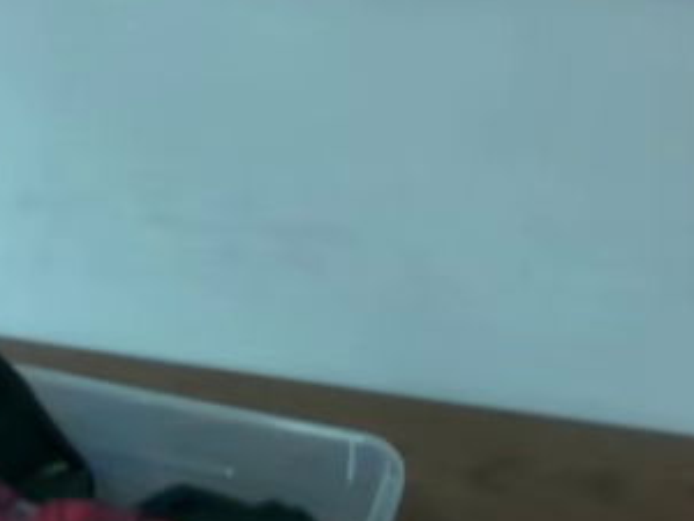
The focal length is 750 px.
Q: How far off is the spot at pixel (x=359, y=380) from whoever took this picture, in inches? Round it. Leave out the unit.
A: 26
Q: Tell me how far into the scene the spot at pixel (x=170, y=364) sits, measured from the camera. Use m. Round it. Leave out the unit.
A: 0.70
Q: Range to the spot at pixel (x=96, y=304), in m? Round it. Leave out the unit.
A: 0.69
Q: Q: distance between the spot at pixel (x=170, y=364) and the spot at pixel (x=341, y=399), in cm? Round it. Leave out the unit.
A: 17
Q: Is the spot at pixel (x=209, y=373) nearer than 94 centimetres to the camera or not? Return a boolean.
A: True
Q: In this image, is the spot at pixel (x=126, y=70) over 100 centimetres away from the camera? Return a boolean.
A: False
